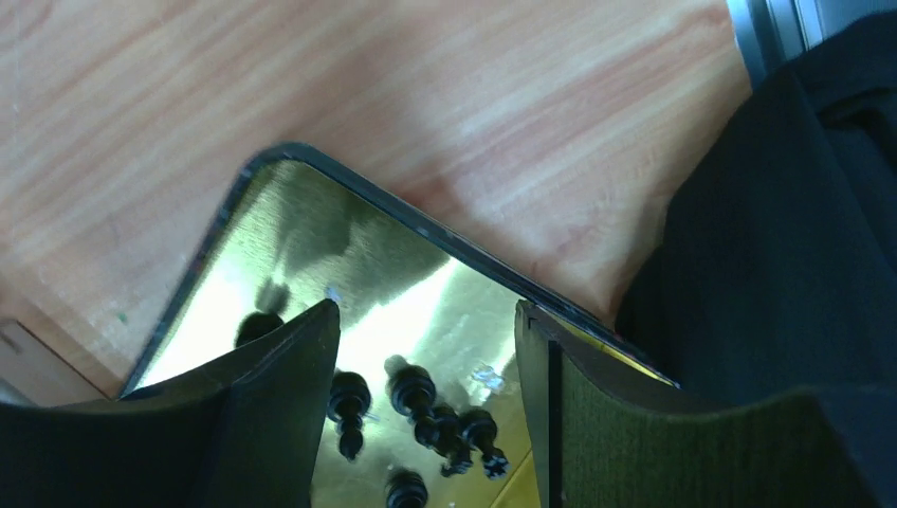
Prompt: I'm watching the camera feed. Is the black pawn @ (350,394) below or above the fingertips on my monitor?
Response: below

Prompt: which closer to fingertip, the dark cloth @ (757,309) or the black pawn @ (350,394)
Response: black pawn

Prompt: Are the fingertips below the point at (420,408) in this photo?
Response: no

